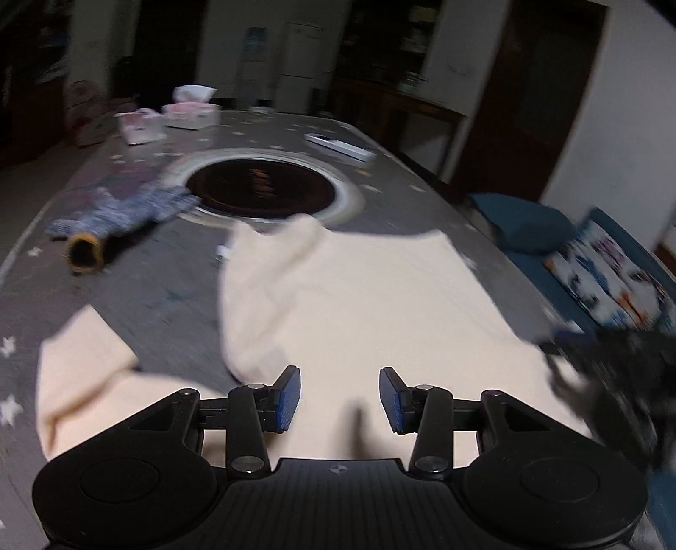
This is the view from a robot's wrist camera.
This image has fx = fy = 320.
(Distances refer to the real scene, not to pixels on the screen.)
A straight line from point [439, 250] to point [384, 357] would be 0.189 m long.
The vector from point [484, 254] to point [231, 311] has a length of 0.359 m.
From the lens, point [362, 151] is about 0.650 m away.
